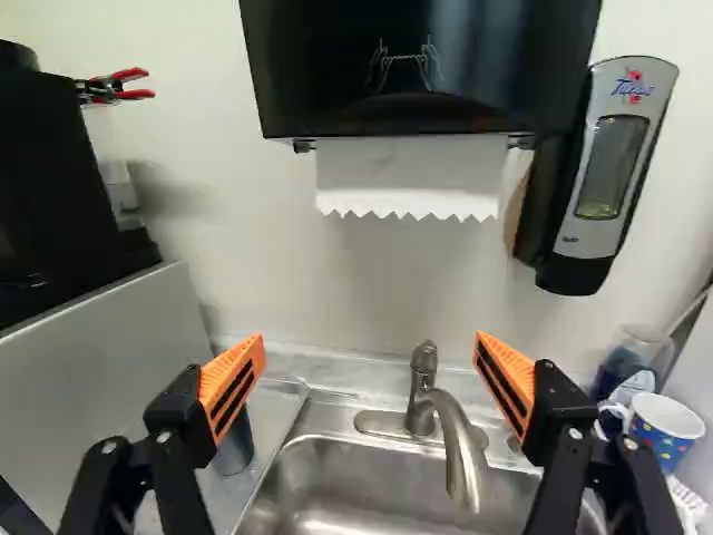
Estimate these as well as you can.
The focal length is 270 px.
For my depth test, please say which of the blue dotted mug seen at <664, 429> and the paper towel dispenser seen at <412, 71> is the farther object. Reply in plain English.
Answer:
The blue dotted mug is further away.
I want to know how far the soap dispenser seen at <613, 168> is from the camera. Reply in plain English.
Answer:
Somewhere near 32.1 cm.
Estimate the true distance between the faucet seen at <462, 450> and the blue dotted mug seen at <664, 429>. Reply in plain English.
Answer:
I'd say 33.3 cm.
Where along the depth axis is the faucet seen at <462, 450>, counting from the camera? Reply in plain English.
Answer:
The depth is 29.5 cm.
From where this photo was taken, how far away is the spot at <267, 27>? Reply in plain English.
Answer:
That's 22.6 cm.
